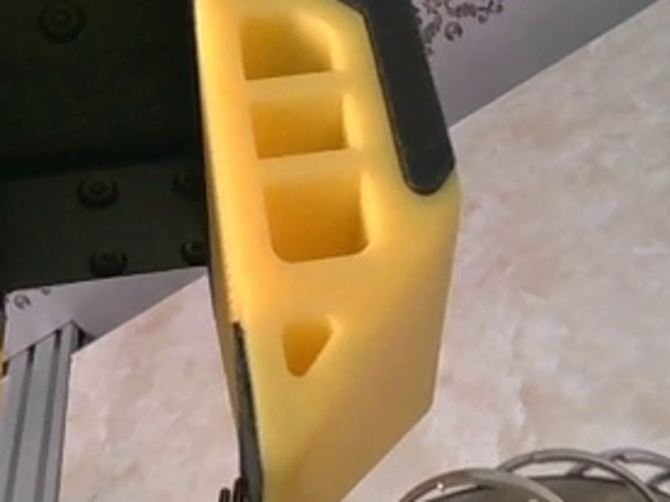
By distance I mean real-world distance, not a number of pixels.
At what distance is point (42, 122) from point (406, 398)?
7.6cm

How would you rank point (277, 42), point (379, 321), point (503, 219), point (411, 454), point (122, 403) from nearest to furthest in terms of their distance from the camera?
point (379, 321) < point (277, 42) < point (411, 454) < point (503, 219) < point (122, 403)

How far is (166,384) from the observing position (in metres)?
0.664

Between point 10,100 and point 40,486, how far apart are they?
56.1 cm

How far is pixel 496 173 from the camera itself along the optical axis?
64.9 cm

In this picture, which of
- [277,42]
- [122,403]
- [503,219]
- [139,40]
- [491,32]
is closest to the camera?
[277,42]

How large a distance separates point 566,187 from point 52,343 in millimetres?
445

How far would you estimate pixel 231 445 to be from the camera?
0.578 meters

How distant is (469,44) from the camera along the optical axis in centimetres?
75.2

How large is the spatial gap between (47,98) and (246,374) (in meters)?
0.070

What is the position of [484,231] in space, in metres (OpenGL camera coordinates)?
(0.091, 0.012, -0.610)

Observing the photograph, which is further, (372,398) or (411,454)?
(411,454)

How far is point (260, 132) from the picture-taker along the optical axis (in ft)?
0.355

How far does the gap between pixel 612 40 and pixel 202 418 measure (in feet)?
1.274

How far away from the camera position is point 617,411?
458 millimetres

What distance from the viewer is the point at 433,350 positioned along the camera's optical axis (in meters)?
0.108

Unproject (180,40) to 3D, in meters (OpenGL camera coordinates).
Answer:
(-0.023, 0.032, -0.142)

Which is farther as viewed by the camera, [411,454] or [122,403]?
[122,403]

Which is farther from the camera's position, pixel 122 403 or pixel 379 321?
pixel 122 403

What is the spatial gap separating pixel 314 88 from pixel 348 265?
0.076ft

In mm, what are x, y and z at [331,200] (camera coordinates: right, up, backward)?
(-1, 5, -105)

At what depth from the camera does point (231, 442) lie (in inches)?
22.85

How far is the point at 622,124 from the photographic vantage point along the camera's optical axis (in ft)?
2.035
